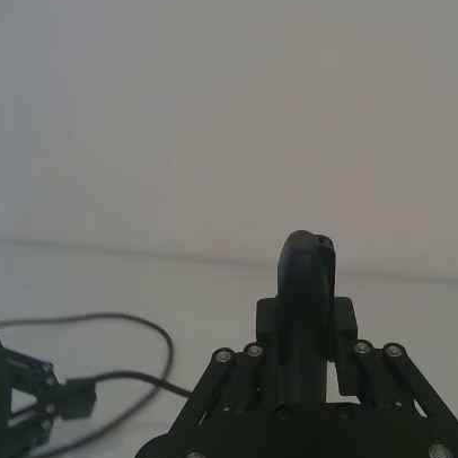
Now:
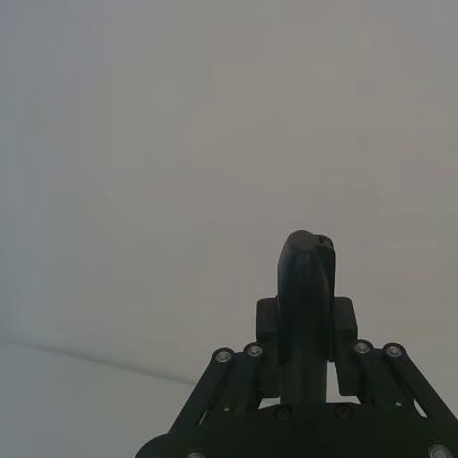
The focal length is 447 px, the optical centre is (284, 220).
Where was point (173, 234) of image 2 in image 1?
[118, 111]
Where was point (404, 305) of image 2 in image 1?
[332, 163]
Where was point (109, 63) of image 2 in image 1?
out of view
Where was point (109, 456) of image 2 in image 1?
[76, 307]
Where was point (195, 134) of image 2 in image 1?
[134, 9]
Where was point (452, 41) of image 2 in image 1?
out of view
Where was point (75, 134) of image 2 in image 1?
[7, 12]
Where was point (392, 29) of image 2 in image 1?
out of view
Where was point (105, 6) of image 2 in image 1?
out of view
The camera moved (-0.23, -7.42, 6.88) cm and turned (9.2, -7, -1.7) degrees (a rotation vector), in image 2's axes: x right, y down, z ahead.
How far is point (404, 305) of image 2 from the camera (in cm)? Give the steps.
In image 1: (332, 163)
Lens distortion: small
With the camera's turn undone = (332, 163) rotated by (-9.2, 7, 1.7) degrees = (388, 237)
Disparity in y = 237 - 305 = -68 px
Pixels from centre = 237 - 220 = 17 px
Depth = (focal length * move down - pixels from centre * move ahead) / disparity = (447 * (-7.42) - 17 * 6.88) / (-68) = (-3316.74 - 116.96) / (-68) = -3433.7 / (-68) = 50.5 cm
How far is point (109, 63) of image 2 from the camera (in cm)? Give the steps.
In image 1: out of view, so can't triangulate
Estimated depth ~ 58.5 cm
